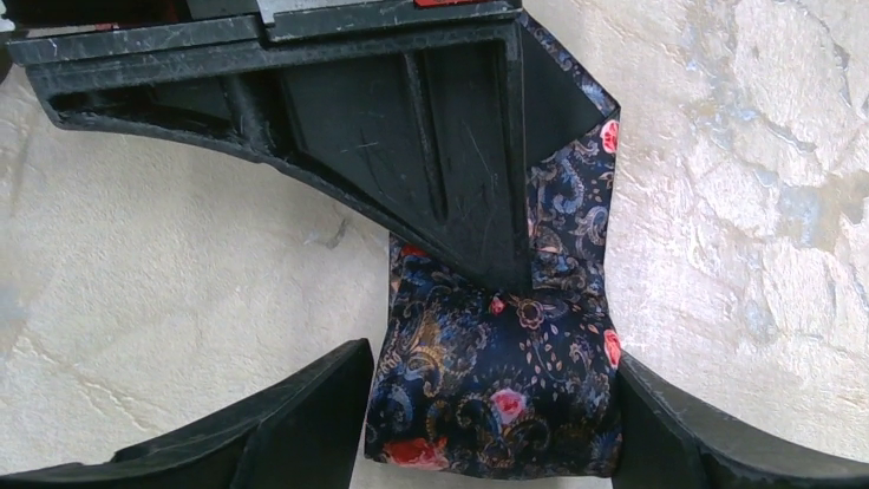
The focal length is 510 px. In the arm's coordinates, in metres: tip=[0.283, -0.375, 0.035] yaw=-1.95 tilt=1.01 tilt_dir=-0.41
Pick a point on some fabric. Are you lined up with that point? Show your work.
Fabric: at (495, 402)
Where the gripper would land if lowered vertically: (482, 352)
Offset right in the image: about 0.002 m
Offset up in the image: about -0.011 m
Image right, in the arm's axes = (cos(yaw), sin(yaw)) = (cos(-1.95), sin(-1.95)) = (-0.370, -0.929)
Image up, in the arm's axes = (-sin(yaw), cos(yaw)) = (0.929, -0.370)
Move = offset right * image right + offset up * image up = 0.002 * (-0.370, -0.929) + (-0.011) * (0.929, -0.370) = (-0.011, 0.002) m
Goal = tip + move = (0.283, -0.375) + (-0.011, 0.002) = (0.272, -0.373) m
Length of the move = sqrt((-0.011)^2 + 0.002^2) = 0.011 m
Lined up (within 0.02 m)? 0.011 < 0.02, so yes
